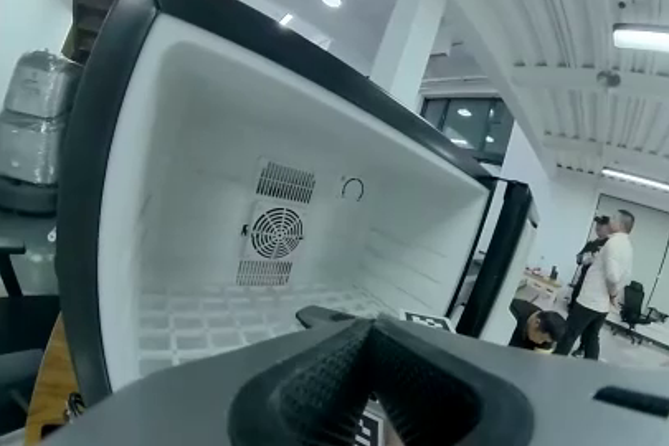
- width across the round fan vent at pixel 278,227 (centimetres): 8.3
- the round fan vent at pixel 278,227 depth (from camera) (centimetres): 36.5
